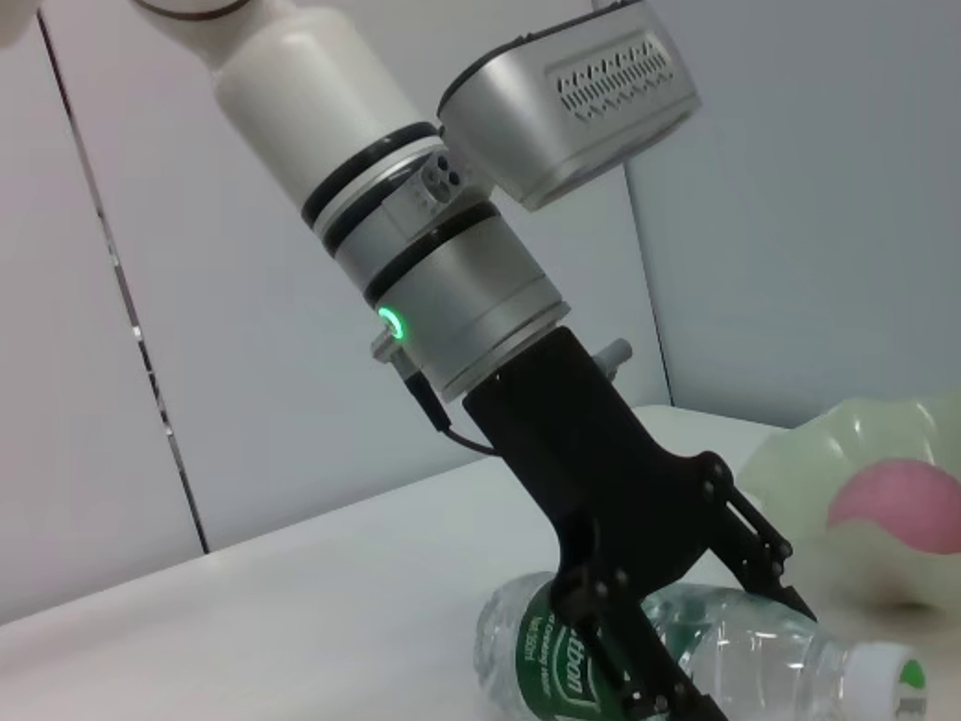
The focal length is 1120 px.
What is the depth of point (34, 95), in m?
0.748
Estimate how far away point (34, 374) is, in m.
0.769
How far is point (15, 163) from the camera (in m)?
0.748
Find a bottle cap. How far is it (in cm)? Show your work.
Position in the image: (884, 684)
Edges: (841, 694), (926, 694)
Size in the image = 926 - 841 = 85 px
True size ≈ 2.8 cm
Distance from the camera = focal length × true size / size in the image = 1120 × 2.8 / 85 = 36.9 cm
